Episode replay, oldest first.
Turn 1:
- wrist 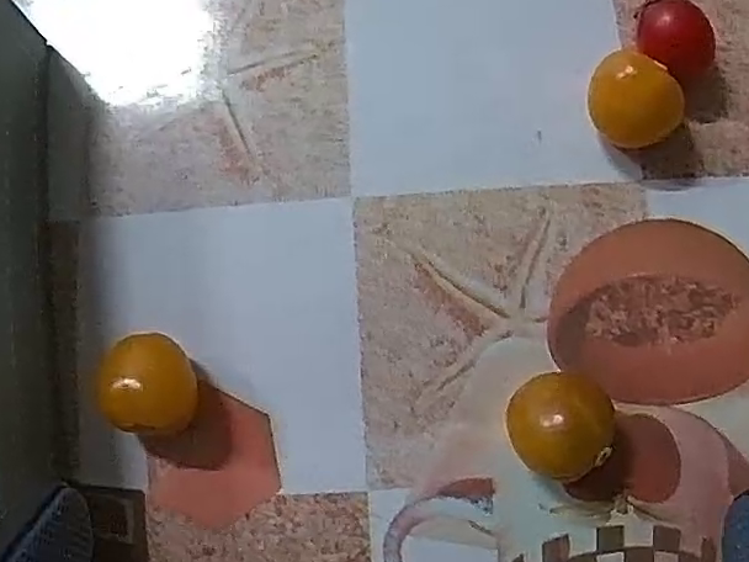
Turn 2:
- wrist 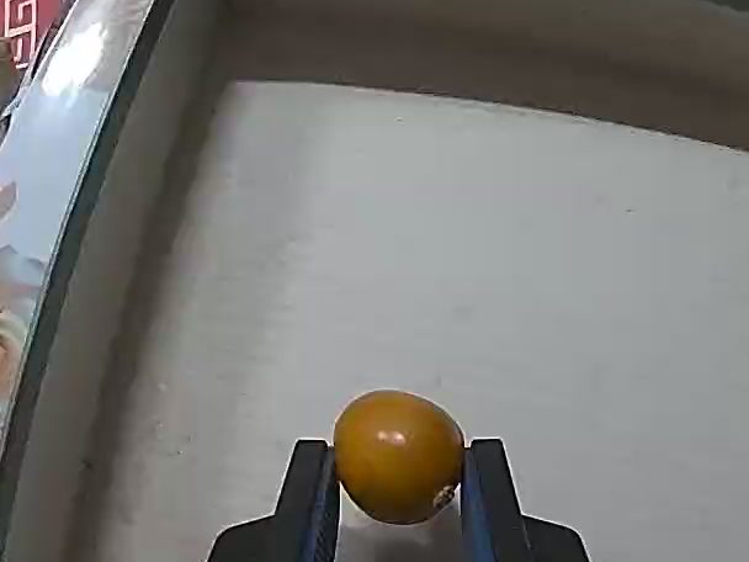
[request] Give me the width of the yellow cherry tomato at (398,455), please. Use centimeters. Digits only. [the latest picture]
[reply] 2.0
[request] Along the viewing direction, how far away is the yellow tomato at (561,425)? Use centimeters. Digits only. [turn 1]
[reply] 14.0
